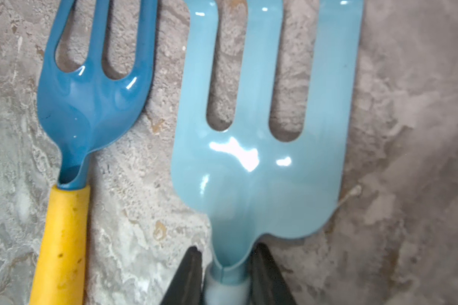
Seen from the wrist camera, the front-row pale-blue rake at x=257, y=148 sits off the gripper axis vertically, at 4 centimeters up.
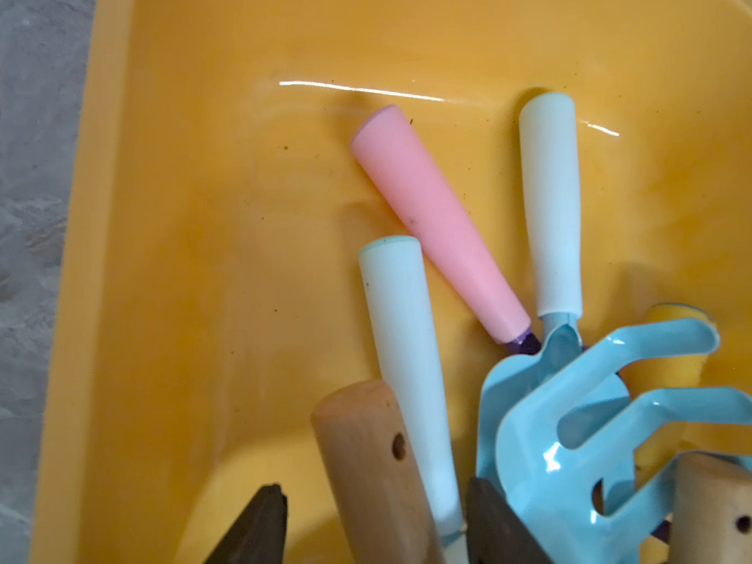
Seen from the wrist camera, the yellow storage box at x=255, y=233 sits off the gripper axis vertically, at 4 centimeters up.
